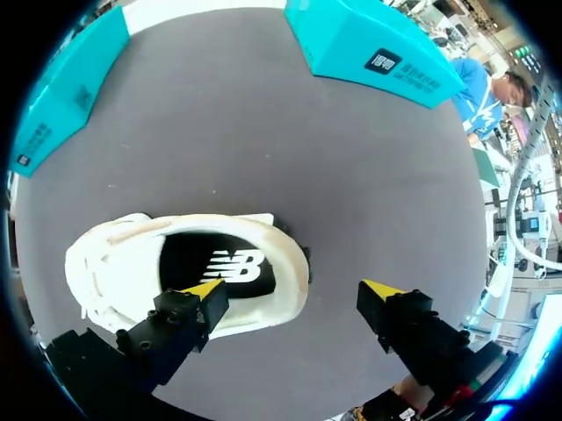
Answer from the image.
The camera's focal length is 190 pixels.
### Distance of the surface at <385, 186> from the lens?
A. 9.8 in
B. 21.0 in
A.

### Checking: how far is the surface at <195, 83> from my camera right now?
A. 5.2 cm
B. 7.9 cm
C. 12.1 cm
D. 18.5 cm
D.

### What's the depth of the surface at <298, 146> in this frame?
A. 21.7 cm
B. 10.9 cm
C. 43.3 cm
A.

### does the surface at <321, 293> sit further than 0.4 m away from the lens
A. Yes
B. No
B.

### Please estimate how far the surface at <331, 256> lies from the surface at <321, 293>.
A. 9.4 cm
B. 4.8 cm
B.

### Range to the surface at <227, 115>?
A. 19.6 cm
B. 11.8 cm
A.

